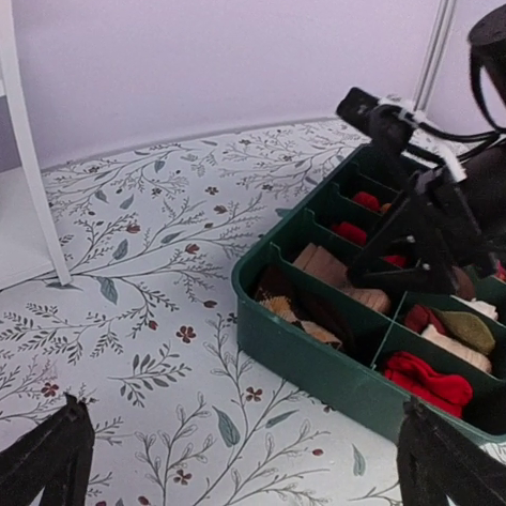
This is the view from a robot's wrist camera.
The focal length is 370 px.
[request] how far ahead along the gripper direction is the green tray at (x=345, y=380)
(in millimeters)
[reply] To be level with the green tray at (x=345, y=380), the gripper must still advance 104 millimeters.
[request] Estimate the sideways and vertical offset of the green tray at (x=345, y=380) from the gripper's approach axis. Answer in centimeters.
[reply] In the gripper frame, pointing the fingers straight at the green tray at (x=345, y=380) calls for a shift of 6.8 centimeters to the right and 9.4 centimeters down.
